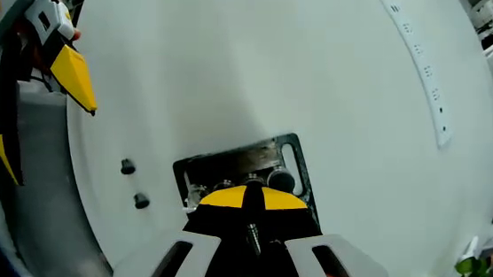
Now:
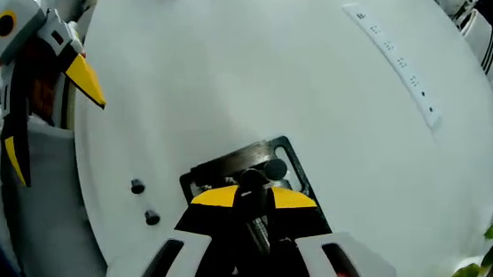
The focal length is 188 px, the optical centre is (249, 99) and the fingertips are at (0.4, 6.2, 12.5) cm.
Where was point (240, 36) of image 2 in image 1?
[260, 9]
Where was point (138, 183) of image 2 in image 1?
[129, 164]
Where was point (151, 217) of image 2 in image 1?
[141, 201]
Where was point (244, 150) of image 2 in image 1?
[249, 151]
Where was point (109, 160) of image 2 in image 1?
[101, 137]
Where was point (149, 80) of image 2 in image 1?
[153, 54]
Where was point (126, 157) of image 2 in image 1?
[121, 139]
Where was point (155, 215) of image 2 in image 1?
[145, 199]
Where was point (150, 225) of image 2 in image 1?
[139, 208]
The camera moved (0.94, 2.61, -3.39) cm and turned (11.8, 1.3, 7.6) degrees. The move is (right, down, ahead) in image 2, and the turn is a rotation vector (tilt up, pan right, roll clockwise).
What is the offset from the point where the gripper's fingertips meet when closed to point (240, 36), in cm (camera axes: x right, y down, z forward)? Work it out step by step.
In image 1: (260, 9)
Lens distortion: too large to triangulate
Depth by eye ≈ 28.9 cm
Right of the camera ≈ -1.5 cm
Down from the camera ≈ -10.0 cm
From the fingertips = (right, down, depth) − fingertips = (-1.5, -10.0, 28.9) − (0.4, 6.2, 12.5) = (-1.9, -16.2, 16.4) cm
Between the fingers? no
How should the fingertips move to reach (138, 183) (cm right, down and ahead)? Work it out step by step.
In image 1: (129, 164)
Lens distortion: large, but it has little effect on this depth
Corrected for the turn = (129, 164) rotated by (-11.8, -1.3, -7.6) degrees = (123, 231)
Shift in y = 231 − 183 = 48 px
Pixels from centre = 231 − 99 = 132 px
Depth = (focal length × move down − pixels from centre × move ahead) / shift = (188 × 2.61 − 132 × (-3.39)) / 48 = (490.68 − (-447.48)) / 48 = 938.16 / 48 = 19.5 cm
Right of the camera ≈ -14.4 cm
Down from the camera ≈ 10.9 cm
From the fingertips = (right, down, depth) − fingertips = (-14.4, 10.9, 19.5) − (0.4, 6.2, 12.5) = (-14.8, 4.7, 7.0) cm
Between the fingers? no
